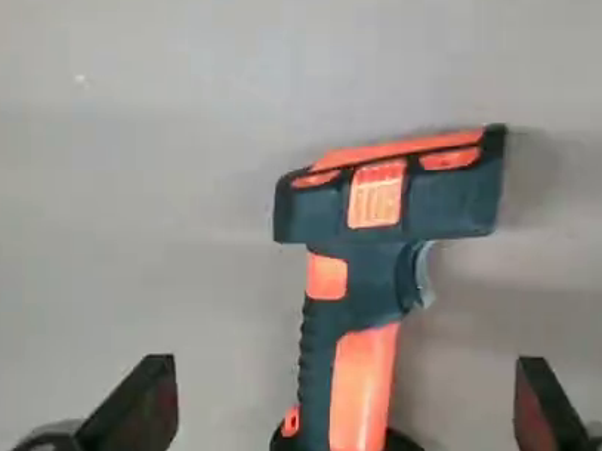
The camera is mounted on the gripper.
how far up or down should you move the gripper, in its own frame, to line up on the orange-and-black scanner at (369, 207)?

3.0 cm up

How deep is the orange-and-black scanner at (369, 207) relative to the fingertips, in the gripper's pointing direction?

7.3 cm

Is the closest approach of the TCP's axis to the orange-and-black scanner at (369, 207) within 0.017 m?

No

